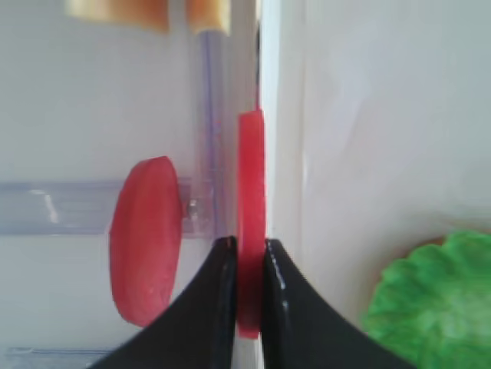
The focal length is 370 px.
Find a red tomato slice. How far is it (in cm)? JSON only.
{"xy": [251, 123], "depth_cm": 10.1}
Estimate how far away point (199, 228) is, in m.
0.234
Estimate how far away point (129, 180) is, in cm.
15.9
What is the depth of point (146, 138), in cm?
21.8
